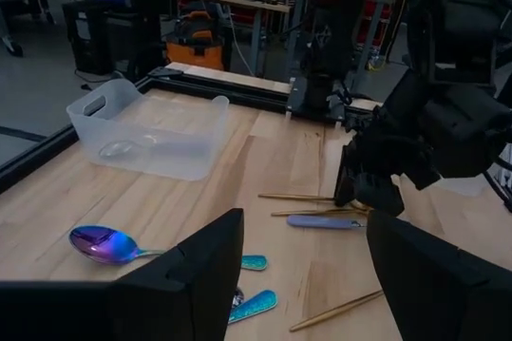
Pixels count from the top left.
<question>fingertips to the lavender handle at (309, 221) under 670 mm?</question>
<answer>yes</answer>
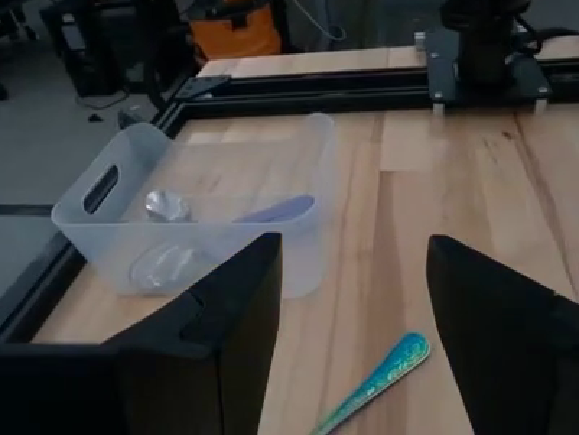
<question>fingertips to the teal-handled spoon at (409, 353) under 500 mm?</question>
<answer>yes</answer>
